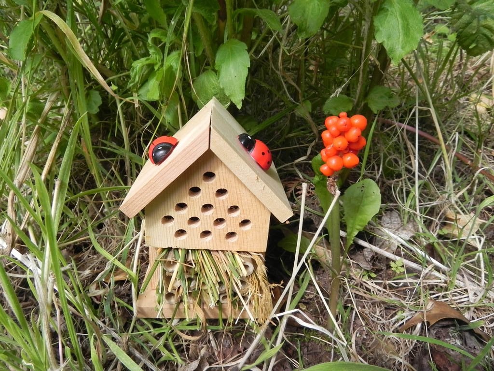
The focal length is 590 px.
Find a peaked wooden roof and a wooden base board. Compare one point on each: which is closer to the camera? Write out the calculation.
Peaked wooden roof: pixel (224, 147), depth ~ 39.0 cm
Wooden base board: pixel (180, 312), depth ~ 48.0 cm
Comparison: 39.0 < 48.0
Closer: peaked wooden roof
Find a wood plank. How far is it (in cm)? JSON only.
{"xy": [246, 164], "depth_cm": 39.8}
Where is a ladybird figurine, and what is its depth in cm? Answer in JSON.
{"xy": [256, 150], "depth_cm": 42.0}
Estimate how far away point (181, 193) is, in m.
0.422
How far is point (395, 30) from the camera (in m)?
0.407
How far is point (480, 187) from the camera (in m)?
0.561
